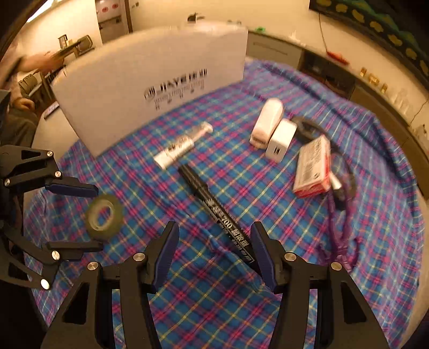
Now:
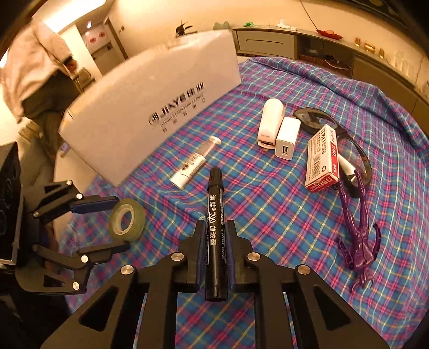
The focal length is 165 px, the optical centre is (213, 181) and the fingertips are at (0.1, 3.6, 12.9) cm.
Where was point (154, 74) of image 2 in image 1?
[161, 51]
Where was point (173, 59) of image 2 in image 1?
[184, 41]
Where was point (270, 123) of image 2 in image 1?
[267, 122]
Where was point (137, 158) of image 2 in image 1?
[122, 130]
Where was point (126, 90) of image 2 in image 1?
[129, 60]
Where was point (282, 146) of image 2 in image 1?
[274, 147]
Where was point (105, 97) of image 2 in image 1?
[105, 63]
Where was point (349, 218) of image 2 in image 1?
[333, 228]
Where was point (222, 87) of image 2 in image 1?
[224, 79]
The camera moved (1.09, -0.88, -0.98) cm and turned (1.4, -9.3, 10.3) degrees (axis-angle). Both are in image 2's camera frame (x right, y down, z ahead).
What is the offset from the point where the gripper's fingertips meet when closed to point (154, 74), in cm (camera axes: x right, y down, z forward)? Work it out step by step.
Match in image 1: (161, 51)
Lens distortion: too large to triangulate
Depth ≈ 16.5 cm
Right of the camera ≈ -7.4 cm
Down from the camera ≈ -13.4 cm
Offset = (right, down, depth) - fingertips = (-7.4, -13.4, 16.5) - (0.1, 3.6, 12.9) = (-7.5, -17.0, 3.6) cm
Between the fingers? no
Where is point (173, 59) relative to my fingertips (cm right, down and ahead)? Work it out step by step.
Match in image 1: (184, 41)
Lens distortion: too large to triangulate
Depth ≈ 16.9 cm
Right of the camera ≈ -5.3 cm
Down from the camera ≈ -16.1 cm
Offset = (right, down, depth) - fingertips = (-5.3, -16.1, 16.9) - (0.1, 3.6, 12.9) = (-5.4, -19.7, 4.0) cm
Between the fingers? no
